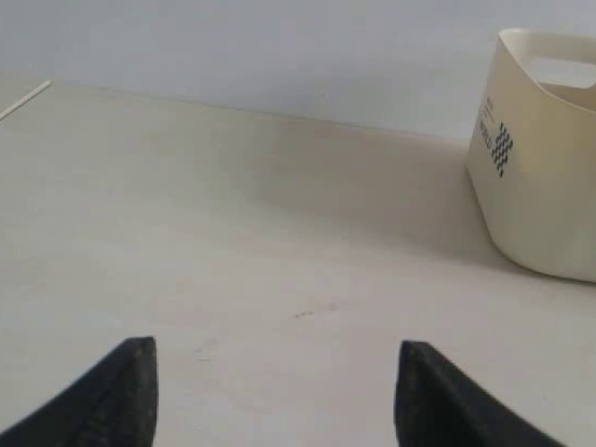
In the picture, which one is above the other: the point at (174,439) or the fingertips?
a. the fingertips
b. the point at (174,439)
a

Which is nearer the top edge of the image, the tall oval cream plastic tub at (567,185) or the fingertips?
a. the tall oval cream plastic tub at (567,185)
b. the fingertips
a

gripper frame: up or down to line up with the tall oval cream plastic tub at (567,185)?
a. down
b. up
a

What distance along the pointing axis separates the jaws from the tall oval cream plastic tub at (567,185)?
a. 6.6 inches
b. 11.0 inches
b

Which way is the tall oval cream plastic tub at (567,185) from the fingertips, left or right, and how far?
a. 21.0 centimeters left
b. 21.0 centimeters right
b

